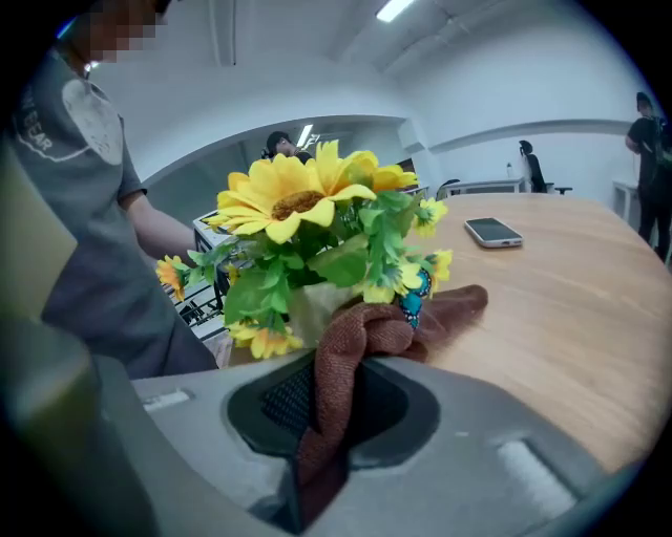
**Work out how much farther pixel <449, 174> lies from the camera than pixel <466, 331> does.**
2.27 m.

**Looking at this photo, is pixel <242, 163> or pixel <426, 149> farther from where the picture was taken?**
Pixel <242, 163>.

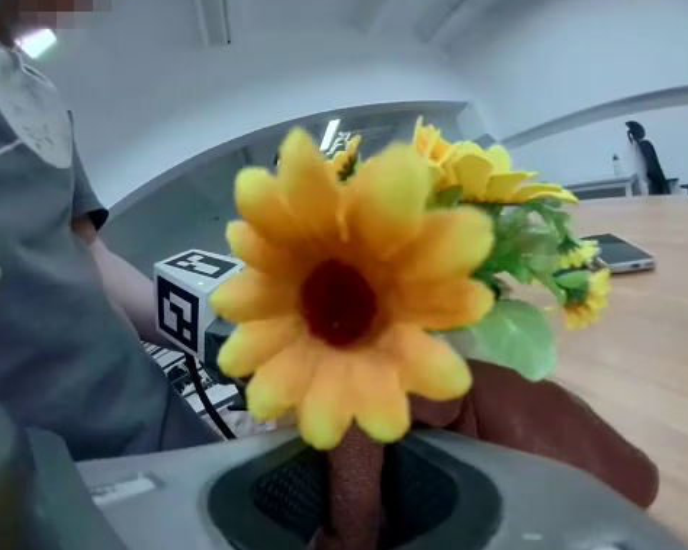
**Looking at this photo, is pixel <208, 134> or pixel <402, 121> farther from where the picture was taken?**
Pixel <402, 121>.

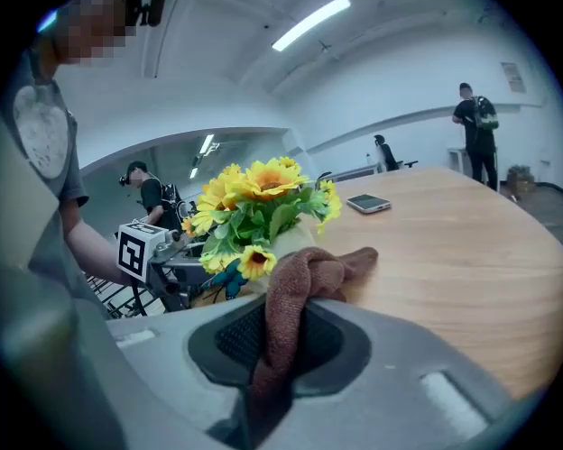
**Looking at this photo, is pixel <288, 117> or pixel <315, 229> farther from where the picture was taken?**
Pixel <288, 117>.

